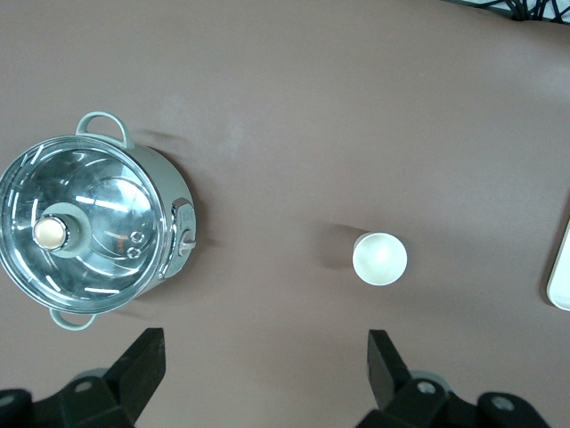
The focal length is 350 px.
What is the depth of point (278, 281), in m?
0.590
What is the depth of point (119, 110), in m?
0.572
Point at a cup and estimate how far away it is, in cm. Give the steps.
Position in the image: (378, 256)
Opposite edges: (353, 259), (406, 259)
Size in the image = 406 - 353 = 53 px
Real size ≈ 7.6 cm
Depth = focal length · real size / size in the image = 350 · 7.6 / 53 = 50.2 cm
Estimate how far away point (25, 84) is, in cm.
57.4
